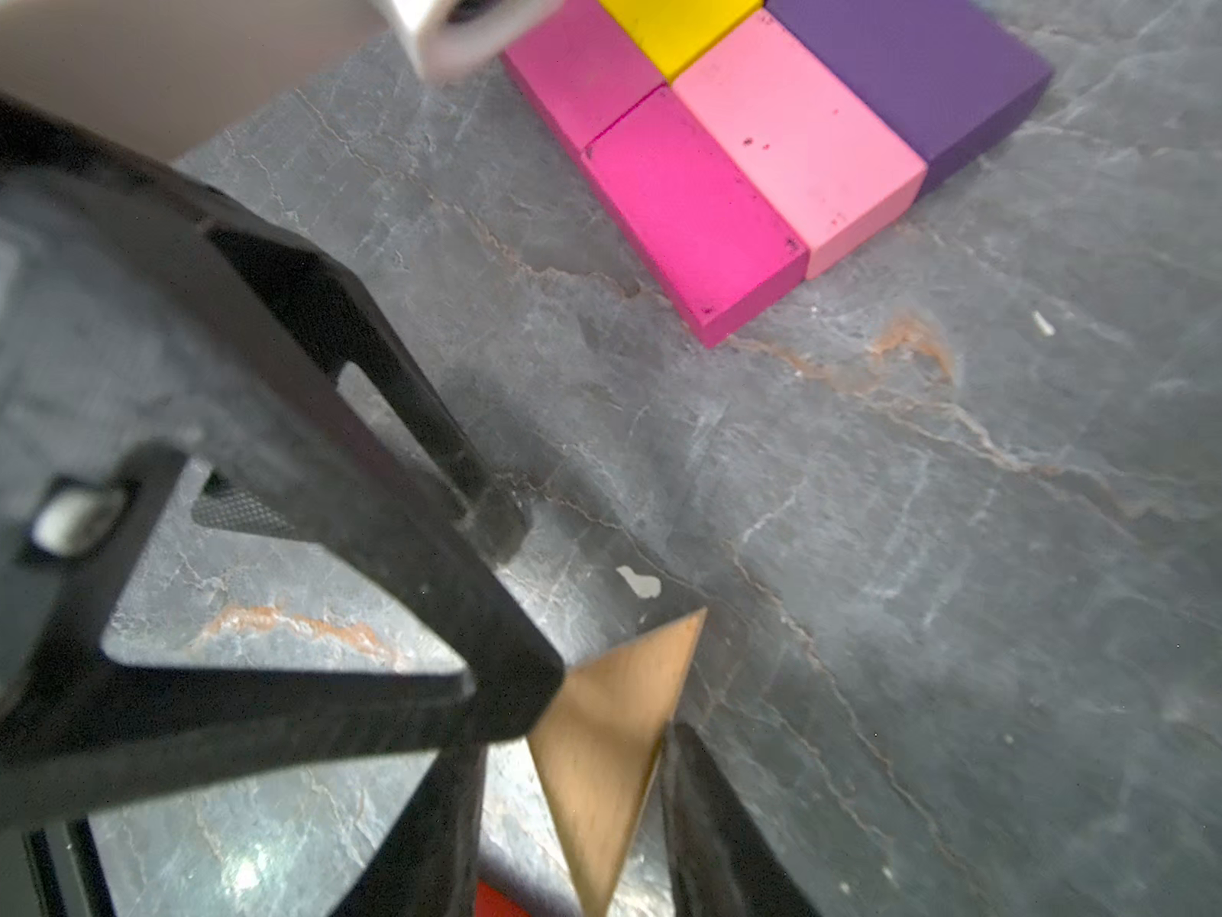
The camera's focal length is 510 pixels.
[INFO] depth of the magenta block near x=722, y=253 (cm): 12.3
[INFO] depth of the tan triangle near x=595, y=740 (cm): 9.6
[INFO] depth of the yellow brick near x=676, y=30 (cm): 13.9
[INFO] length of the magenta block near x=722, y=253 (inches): 2.5
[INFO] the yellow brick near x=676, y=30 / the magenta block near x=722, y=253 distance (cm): 6.5
